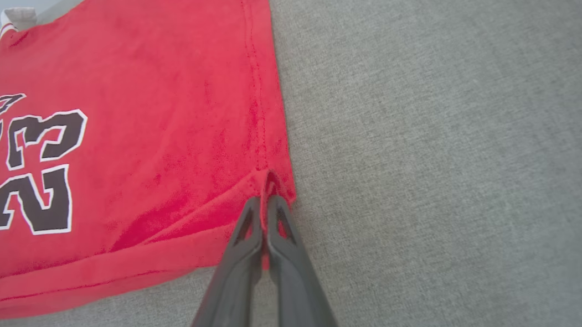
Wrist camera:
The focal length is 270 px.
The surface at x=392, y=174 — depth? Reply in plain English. Roughly 133 millimetres from the viewpoint.
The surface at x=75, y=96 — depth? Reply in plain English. Roughly 202 millimetres from the viewpoint.
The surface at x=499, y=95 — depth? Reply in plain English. Roughly 138 millimetres from the viewpoint.
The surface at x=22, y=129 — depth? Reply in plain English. Roughly 201 millimetres from the viewpoint.
